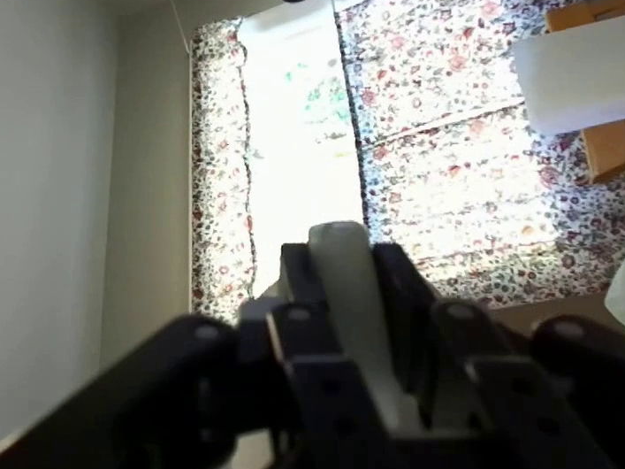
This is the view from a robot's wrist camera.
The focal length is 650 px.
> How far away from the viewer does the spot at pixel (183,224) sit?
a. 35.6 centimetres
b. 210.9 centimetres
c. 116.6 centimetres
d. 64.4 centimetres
b
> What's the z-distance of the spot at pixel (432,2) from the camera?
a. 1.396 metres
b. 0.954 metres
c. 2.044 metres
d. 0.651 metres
c
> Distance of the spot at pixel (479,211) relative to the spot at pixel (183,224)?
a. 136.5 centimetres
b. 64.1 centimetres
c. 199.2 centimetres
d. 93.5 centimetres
d
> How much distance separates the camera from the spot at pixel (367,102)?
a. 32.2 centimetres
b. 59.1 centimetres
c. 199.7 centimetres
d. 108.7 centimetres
c
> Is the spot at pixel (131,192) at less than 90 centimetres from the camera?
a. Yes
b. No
b
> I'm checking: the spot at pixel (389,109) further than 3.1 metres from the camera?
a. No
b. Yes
a
